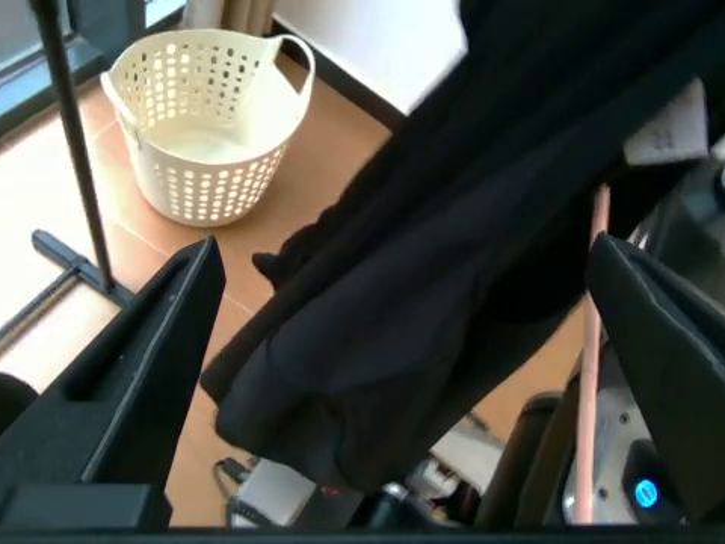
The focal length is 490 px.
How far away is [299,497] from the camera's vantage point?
0.849 meters

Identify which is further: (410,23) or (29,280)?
(410,23)

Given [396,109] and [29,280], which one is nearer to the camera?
[29,280]

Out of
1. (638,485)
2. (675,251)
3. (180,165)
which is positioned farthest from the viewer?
(180,165)

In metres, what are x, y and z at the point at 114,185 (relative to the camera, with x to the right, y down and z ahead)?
(-0.625, -0.219, 1.238)

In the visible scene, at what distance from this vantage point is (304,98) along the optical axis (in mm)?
1127

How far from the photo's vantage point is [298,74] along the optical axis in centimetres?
153.5

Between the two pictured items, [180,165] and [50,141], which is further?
[50,141]

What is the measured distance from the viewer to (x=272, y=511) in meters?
0.832

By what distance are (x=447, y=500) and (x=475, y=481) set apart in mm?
85

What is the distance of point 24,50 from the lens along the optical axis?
1.237m

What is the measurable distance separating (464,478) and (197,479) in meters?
0.552

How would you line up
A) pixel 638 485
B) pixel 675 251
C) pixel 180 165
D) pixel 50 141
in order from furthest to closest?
1. pixel 50 141
2. pixel 180 165
3. pixel 675 251
4. pixel 638 485

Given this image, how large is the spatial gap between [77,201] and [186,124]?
338 millimetres

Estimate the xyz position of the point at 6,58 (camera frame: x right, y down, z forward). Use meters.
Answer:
(-0.875, -0.526, 1.207)

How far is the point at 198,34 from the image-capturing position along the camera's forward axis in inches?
44.35

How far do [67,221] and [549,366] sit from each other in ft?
4.445

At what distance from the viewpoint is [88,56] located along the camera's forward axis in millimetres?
1304

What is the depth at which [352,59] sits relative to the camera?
155.2 centimetres

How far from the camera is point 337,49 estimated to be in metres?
1.551

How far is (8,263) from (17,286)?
59mm

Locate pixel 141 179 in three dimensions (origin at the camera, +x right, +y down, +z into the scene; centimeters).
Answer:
(-50.9, -21.4, 113.2)

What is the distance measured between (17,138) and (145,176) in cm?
40.4
